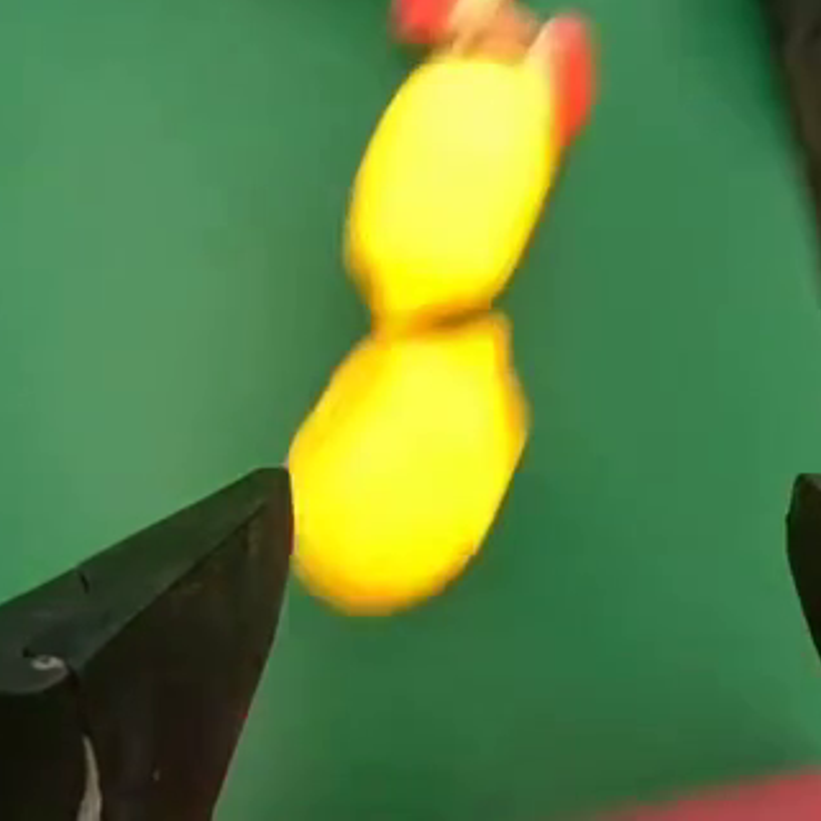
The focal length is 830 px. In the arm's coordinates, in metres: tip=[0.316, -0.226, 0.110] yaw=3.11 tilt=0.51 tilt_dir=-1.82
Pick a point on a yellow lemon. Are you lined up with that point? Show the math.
Yellow lemon: pixel (407, 448)
Going straight down, the gripper lands at: (448, 507)
Gap right in the image: about -0.009 m
Gap up in the image: about 0.013 m
Image right, in the arm's axes = (cos(yaw), sin(yaw)) = (cos(3.11), sin(3.11)) = (-1.000, 0.032)
Image up, in the arm's axes = (-sin(yaw), cos(yaw)) = (-0.032, -1.000)
Move = gap right * image right + gap up * image up = -0.009 * (-1.000, 0.032) + 0.013 * (-0.032, -1.000) = (0.009, -0.013) m
Target = tip + move = (0.316, -0.226) + (0.009, -0.013) = (0.325, -0.239) m
Length of the move = sqrt(0.009^2 + (-0.013)^2) = 0.016 m
Lined up (within 0.02 m)? 0.016 < 0.02, so yes
